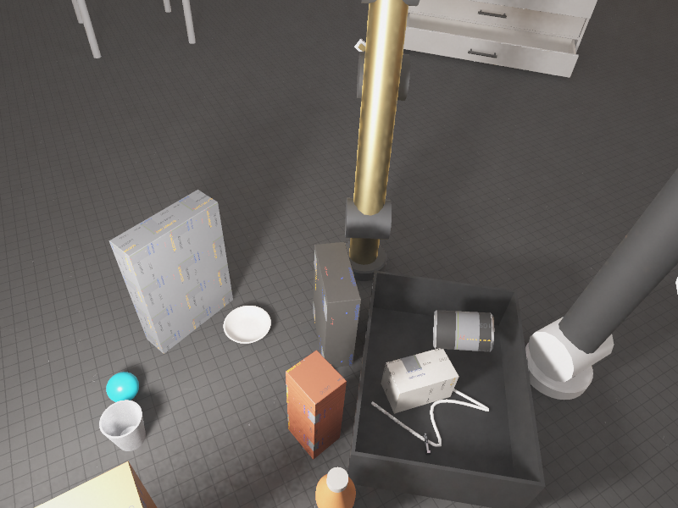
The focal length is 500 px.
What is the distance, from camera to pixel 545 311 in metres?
1.155

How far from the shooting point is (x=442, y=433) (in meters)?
0.930

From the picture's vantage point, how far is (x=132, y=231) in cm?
85.9

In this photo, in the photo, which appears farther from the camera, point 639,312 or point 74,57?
point 74,57

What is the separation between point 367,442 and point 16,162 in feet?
4.240

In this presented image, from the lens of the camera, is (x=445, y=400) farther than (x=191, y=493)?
Yes

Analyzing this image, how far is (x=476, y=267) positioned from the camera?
4.090 feet

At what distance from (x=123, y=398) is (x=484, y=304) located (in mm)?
747

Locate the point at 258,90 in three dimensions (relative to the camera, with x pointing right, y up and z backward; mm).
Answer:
(-297, 607, -1834)

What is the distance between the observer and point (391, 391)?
0.944m

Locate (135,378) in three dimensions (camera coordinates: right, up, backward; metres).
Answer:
(-0.386, -0.235, -0.937)

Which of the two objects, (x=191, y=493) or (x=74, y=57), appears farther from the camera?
(x=74, y=57)

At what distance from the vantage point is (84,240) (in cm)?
124.1

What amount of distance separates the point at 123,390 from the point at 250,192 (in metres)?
0.672

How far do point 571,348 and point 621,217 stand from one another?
0.691m

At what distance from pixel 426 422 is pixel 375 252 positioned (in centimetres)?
40.3

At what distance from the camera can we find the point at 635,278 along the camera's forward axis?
2.502 ft

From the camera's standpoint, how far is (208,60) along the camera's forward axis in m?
1.984

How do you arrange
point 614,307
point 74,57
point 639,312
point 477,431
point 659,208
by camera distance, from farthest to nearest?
point 74,57 → point 639,312 → point 477,431 → point 614,307 → point 659,208

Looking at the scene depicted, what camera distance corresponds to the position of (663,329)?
44.72 inches

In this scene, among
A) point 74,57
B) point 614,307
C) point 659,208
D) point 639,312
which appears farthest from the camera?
point 74,57

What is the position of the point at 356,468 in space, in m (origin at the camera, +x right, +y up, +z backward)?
(0.028, -0.352, -0.811)

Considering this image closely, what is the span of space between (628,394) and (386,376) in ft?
1.661
